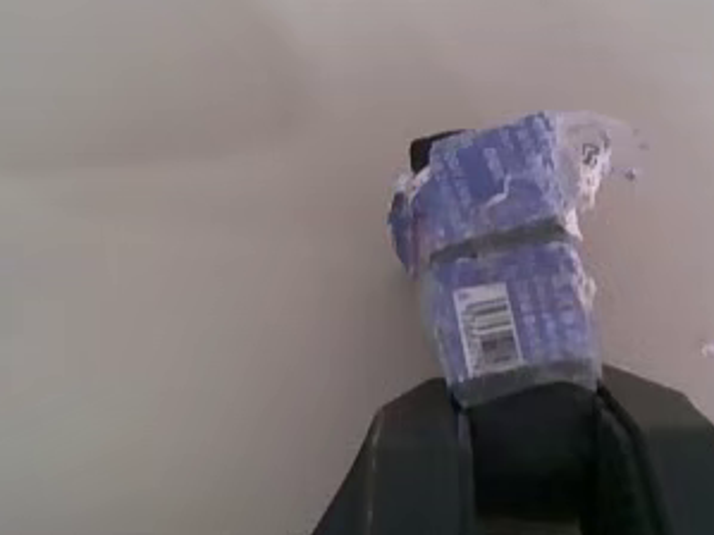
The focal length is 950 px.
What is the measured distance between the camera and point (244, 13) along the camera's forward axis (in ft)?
0.453

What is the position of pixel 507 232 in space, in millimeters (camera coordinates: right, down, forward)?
(15, -3, 93)

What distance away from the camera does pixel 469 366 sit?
86mm

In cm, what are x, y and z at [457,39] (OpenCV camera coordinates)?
(1.4, -3.2, 13.3)

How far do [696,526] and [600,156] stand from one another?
0.058 meters

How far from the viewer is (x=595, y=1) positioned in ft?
0.444

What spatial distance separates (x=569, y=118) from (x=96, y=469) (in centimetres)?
6.6

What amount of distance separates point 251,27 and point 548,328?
71 millimetres

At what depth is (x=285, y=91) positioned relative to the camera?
0.129 meters

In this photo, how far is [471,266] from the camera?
0.092 metres

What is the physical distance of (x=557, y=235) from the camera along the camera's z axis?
9.2 cm

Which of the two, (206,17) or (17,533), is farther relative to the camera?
(206,17)

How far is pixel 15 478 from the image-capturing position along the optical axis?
99 mm

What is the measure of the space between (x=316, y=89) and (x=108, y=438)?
0.179 feet

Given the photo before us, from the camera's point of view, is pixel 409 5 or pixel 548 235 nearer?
pixel 548 235

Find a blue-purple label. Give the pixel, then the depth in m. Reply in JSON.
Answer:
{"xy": [505, 251], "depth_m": 0.092}

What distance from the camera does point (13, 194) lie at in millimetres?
122

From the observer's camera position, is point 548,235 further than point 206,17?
No
